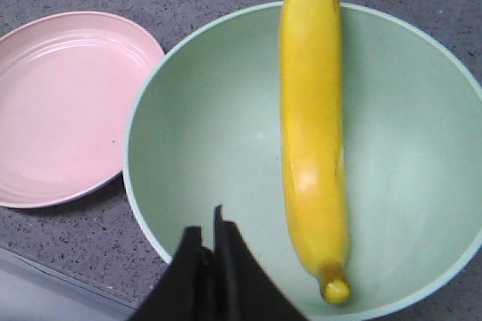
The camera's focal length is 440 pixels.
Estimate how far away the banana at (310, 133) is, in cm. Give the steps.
Physical size: about 3.7 cm
Opposite edges: (282, 134), (342, 132)
Size in pixels = sqrt((342 - 282)^2 + (134 - 132)^2) = 60 px
Depth = focal length * physical size / size in pixels = 440 * 3.7 / 60 = 27.1 cm
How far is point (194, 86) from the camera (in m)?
0.30
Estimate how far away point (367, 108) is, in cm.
30.8
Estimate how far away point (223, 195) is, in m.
0.31
